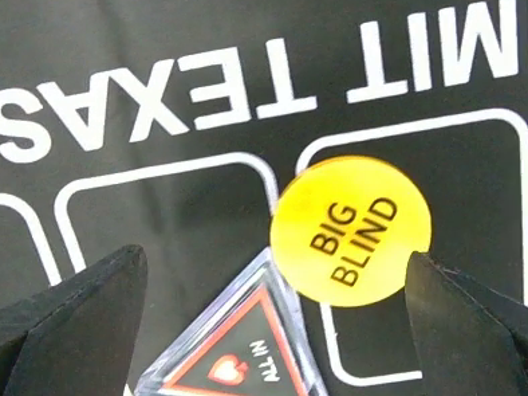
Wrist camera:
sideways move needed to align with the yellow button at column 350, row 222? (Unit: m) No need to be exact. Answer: My estimate is 0.02 metres right.
